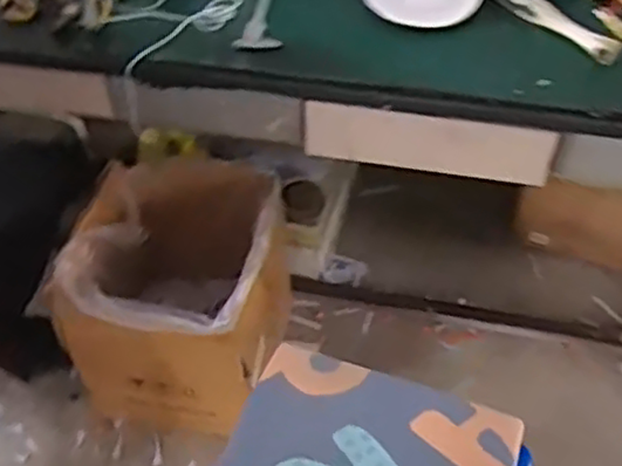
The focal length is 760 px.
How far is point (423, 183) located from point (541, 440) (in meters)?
0.75

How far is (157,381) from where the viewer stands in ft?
5.01

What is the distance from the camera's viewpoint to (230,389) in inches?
59.53

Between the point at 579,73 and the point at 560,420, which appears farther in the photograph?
the point at 560,420

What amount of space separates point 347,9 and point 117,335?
28.66 inches

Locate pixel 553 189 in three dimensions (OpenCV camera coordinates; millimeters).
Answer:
(607, -110, 1878)

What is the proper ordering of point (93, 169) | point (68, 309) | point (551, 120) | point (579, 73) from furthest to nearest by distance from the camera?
point (93, 169), point (68, 309), point (579, 73), point (551, 120)

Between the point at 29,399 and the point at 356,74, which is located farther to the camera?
the point at 29,399

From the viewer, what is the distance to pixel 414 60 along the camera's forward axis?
1283 mm

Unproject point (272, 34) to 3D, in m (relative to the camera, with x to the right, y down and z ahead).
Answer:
(-0.066, -0.340, 1.296)

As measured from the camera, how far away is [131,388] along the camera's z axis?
1524 millimetres

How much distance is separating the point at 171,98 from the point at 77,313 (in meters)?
0.43

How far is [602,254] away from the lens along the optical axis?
1883 millimetres

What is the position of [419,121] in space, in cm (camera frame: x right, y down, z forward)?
(19.2, -19.7, 132.5)

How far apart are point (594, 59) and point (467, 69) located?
20.7 centimetres

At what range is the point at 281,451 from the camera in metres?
1.08

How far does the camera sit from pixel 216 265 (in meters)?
1.71

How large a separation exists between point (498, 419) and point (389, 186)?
1.07m

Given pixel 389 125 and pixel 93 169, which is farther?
pixel 93 169

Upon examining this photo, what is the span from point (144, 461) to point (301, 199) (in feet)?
2.10

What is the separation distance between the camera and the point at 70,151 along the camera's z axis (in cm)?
153.7

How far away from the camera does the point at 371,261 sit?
2.07m

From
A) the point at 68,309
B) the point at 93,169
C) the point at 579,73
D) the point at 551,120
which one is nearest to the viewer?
the point at 551,120
